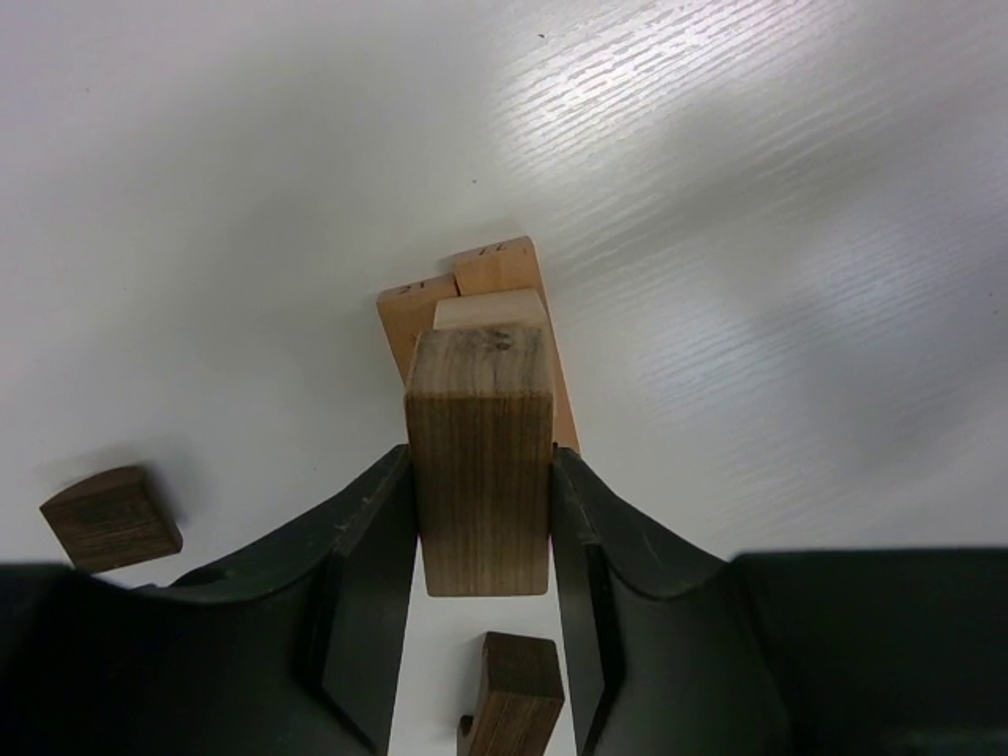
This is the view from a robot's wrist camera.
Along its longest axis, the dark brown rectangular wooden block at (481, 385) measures 6 cm.
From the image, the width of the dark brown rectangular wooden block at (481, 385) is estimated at 3 cm.
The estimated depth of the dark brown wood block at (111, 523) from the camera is 20 cm.
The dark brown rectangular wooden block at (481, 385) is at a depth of 12 cm.
